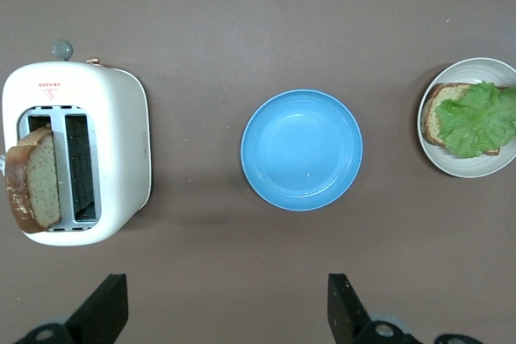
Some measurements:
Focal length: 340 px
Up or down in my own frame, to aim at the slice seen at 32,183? Up
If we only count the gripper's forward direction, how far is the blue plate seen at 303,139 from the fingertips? Approx. 16.0 inches
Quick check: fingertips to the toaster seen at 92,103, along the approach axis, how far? Approx. 9.2 inches
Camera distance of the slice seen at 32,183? Approx. 13.6 inches
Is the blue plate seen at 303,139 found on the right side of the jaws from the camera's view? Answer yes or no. Yes
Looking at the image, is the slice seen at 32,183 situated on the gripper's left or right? Left
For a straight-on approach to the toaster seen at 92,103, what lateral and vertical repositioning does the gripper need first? 6.8 inches left / 3.8 inches up
